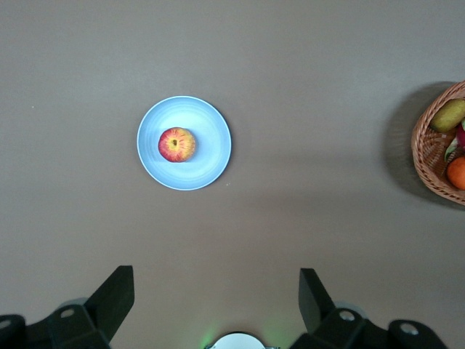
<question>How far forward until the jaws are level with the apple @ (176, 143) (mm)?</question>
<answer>About 402 millimetres, forward only.</answer>
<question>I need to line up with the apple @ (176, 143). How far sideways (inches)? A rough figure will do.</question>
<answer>4 inches left, roughly.</answer>
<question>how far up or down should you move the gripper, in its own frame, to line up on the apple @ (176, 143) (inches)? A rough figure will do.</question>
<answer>Move 4 inches up.</answer>
